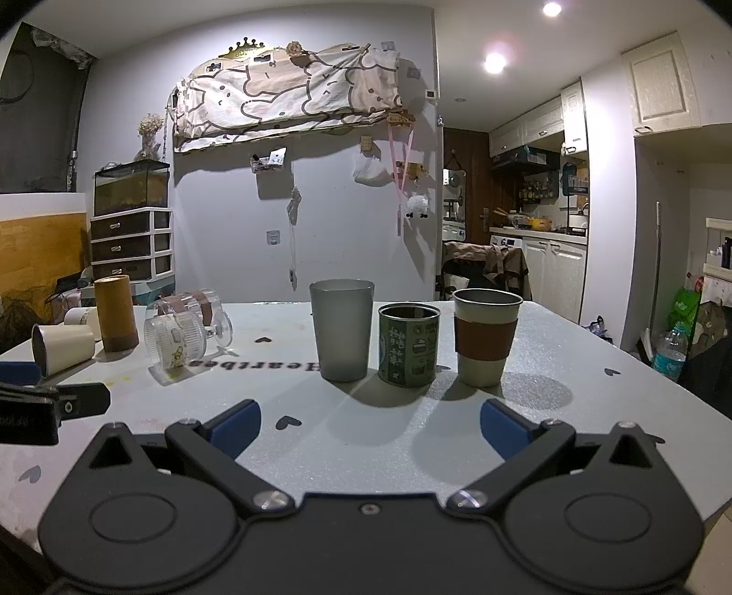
Suppose the robot is aiming for the frosted grey tumbler at pixel (341, 304) but is positioned above the brown-sleeved paper cup at pixel (486, 315) by mistake. To fix this, should it move right or left? Answer: left
If this photo were flipped top-to-bottom, would the frosted grey tumbler at pixel (341, 304) be to the left or right of the brown-sleeved paper cup at pixel (486, 315)? Answer: left
